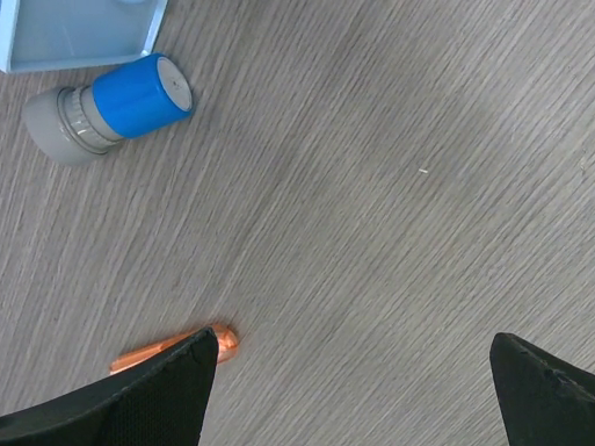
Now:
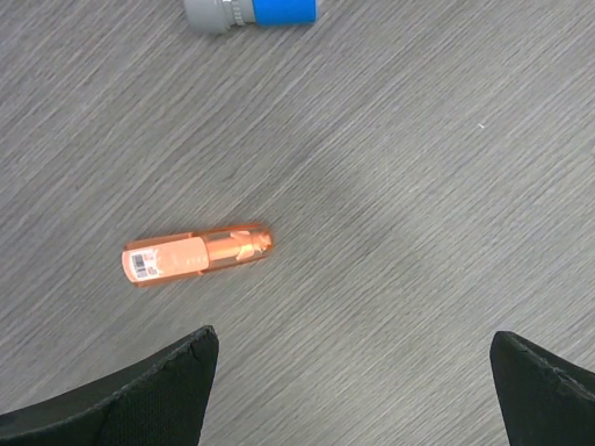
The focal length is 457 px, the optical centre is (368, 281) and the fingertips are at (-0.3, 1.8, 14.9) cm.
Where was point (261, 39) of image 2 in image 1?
[151, 142]
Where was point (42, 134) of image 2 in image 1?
[8, 280]
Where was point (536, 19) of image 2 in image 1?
[462, 14]
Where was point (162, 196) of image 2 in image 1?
[126, 313]
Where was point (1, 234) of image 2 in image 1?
[19, 366]
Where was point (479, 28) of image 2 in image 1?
[389, 51]
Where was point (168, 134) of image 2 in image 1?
[107, 257]
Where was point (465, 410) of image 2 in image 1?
out of view
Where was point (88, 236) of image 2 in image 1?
[83, 356]
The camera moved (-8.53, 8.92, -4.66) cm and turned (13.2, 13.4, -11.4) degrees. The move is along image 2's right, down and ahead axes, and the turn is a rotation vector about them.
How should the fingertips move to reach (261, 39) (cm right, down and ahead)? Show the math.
In image 1: (151, 142)
Lens distortion: small
Without the rotation = (151, 142) rotated by (-13.2, -13.4, 11.4) degrees = (45, 185)
Parallax in x = 45 - 261 = -216 px
Pixels from centre = 45 - 368 = -323 px
Depth = (focal length * move right - pixels from centre * move ahead) / parallax = (457 * (-8.53) - (-323) * (-4.66)) / (-216) = (-3898.21 - 1505.18) / (-216) = -5403.39 / (-216) = 25.0 cm
Right of the camera = (x - centre x) * depth / focal length = (261 - 368) * 25.0 / 457 = -5.9 cm
Down from the camera = (y - centre y) * depth / focal length = (39 - 281) * 25.0 / 457 = -13.2 cm
From the fingertips = (right, down, depth) - fingertips = (-5.9, -13.2, 25.0) - (-0.3, 1.8, 14.9) = (-5.6, -15.0, 10.1) cm
Between the fingers? no
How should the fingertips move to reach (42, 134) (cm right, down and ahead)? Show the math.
In image 1: (8, 280)
Lens distortion: small
Without the rotation = (8, 280) rotated by (-13.2, -13.4, 11.4) degrees = (-215, 296)
Parallax in x = -215 - 42 = -257 px
Pixels from centre = -215 - 368 = -583 px
Depth = (focal length * move right - pixels from centre * move ahead) / parallax = (457 * (-8.53) - (-583) * (-4.66)) / (-257) = (-3898.21 - 2716.78) / (-257) = -6614.99 / (-257) = 25.7 cm
Right of the camera: about -18.6 cm
Down from the camera: about -8.4 cm
From the fingertips = (right, down, depth) - fingertips = (-18.6, -8.4, 25.7) - (-0.3, 1.8, 14.9) = (-18.3, -10.2, 10.8) cm
Between the fingers? no
